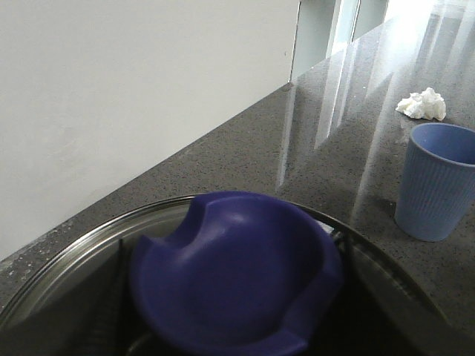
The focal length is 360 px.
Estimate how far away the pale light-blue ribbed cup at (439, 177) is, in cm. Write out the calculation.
Real size ≈ 12.3 cm
Opposite edges: (429, 240), (448, 124)
Apparent size = √((448 - 429)² + (240 - 124)²) = 118 px
Depth = focal length × real size / apparent size = 360 × 12.3 / 118 = 37.5 cm
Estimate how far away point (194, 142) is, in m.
0.530
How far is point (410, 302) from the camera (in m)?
0.085
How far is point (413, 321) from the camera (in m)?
0.077
